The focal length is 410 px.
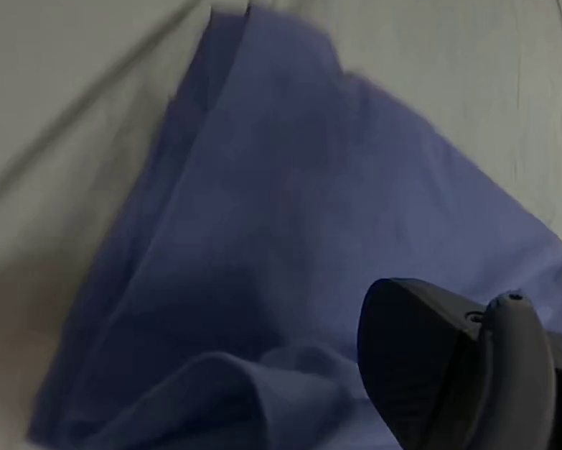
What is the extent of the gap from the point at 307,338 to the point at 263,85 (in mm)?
95

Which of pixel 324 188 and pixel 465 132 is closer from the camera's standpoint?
pixel 324 188

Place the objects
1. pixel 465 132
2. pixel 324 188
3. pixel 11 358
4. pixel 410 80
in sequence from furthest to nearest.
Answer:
pixel 465 132
pixel 410 80
pixel 324 188
pixel 11 358

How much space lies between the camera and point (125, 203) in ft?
0.387

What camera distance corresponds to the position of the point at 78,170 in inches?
4.33

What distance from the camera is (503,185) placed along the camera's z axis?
282 mm

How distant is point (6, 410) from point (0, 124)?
8.6 centimetres

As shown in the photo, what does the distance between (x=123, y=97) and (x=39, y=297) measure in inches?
2.71

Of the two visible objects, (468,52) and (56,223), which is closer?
(56,223)

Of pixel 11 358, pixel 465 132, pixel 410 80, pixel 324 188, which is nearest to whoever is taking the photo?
pixel 11 358

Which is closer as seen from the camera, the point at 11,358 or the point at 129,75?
the point at 11,358

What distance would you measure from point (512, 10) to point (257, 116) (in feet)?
1.329

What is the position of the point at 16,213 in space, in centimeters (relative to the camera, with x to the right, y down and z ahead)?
(-7.3, 0.1, 9.8)

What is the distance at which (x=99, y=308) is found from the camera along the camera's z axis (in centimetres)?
11.1

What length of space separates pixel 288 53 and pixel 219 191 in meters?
0.069

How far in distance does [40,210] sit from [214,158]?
6.0 cm

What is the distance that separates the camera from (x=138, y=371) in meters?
0.115

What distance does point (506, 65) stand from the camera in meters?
0.328

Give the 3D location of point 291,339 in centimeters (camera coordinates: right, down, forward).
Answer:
(0.5, 4.1, 14.6)

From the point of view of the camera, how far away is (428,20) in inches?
9.86

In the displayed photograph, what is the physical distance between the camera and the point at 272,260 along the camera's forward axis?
143 millimetres

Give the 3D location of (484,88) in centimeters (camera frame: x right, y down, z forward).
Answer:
(16.1, -9.0, 28.5)

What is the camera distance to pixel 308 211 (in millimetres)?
154
